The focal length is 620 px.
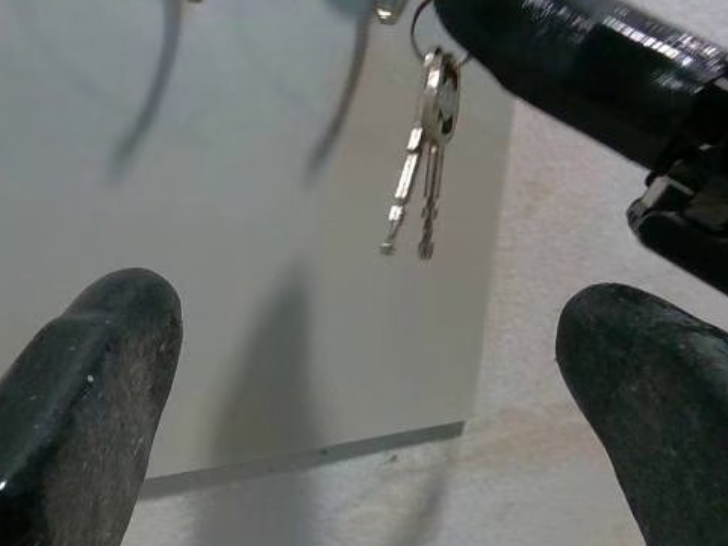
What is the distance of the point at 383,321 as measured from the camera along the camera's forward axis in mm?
250

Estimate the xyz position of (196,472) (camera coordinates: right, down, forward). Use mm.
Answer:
(-65, 77, 236)

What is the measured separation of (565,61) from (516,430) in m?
0.208

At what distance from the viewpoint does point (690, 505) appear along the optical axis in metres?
0.073

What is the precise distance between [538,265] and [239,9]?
0.167 m

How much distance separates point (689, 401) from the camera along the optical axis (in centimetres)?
7.3

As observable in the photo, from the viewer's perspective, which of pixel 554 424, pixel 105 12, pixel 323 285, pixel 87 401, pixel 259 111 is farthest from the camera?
pixel 554 424

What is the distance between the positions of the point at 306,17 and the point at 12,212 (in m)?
0.110

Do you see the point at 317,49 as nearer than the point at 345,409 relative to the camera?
Yes

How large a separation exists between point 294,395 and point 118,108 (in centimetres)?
12.5

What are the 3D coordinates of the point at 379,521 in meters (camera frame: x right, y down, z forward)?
(0.007, 0.114, 0.287)

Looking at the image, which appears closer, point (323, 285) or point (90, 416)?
point (90, 416)

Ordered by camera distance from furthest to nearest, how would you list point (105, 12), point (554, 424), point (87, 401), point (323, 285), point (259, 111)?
point (554, 424), point (323, 285), point (259, 111), point (105, 12), point (87, 401)

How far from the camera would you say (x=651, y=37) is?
0.456 ft

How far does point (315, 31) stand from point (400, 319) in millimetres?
116

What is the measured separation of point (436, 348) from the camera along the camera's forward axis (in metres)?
0.266

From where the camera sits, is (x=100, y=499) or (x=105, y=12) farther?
(x=105, y=12)

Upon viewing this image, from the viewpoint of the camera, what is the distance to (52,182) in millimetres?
180

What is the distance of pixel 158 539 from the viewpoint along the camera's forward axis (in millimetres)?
238

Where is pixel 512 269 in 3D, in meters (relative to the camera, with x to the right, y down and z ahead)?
(0.064, -0.002, 0.273)

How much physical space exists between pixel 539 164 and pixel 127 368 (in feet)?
0.725

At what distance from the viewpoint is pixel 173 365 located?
99 mm

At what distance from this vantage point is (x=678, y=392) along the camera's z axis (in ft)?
0.244
